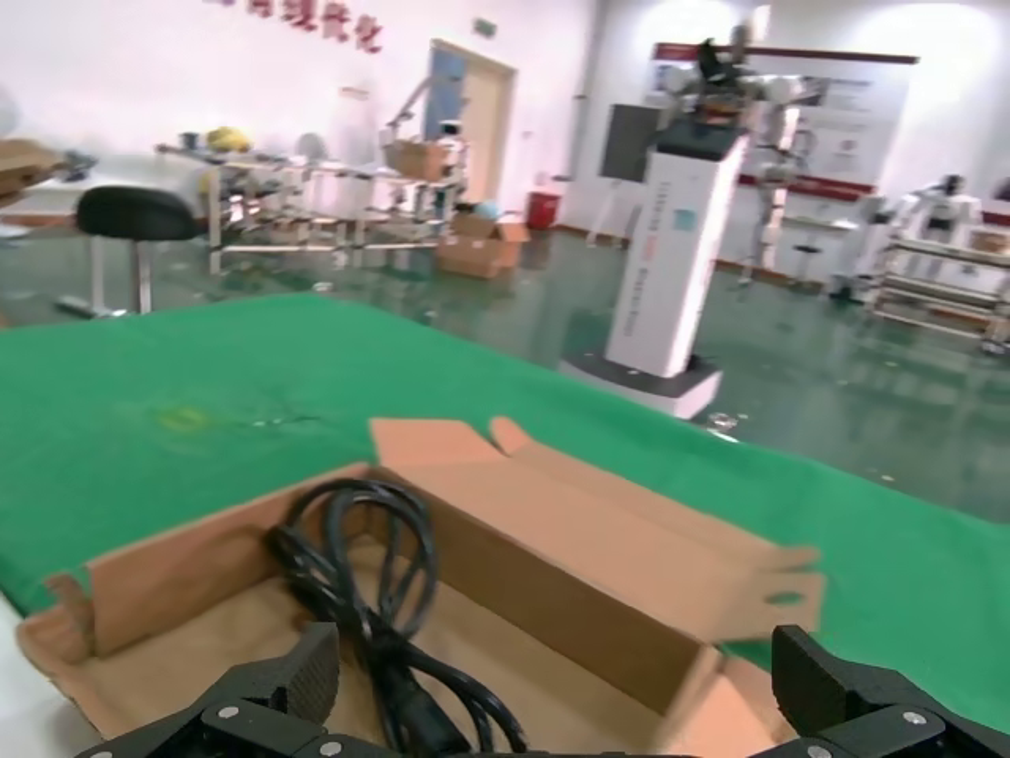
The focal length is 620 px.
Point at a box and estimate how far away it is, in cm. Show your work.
Pixel: (418, 161)
Endpoints: (387, 158), (443, 163)
Span in pixels = sqrt((443 - 387)^2 + (163 - 158)^2) = 56 px
Real span: about 48.8 cm
Depth = focal length * real span / span in pixels = 620 * 48.8 / 56 = 540.3 cm
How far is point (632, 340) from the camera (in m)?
2.50
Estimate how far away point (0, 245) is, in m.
3.90
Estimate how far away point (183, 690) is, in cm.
28.4
